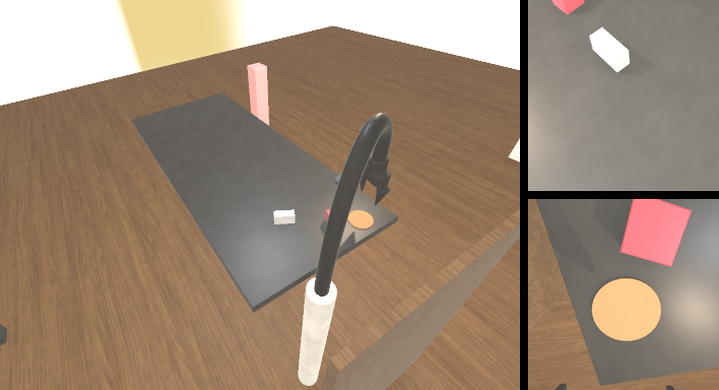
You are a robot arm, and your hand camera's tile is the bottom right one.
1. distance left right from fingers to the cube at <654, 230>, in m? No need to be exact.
Best guess: 0.03 metres right.
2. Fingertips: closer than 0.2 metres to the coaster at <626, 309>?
Yep.
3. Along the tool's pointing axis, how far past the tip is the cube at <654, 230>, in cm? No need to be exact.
About 6 centimetres.
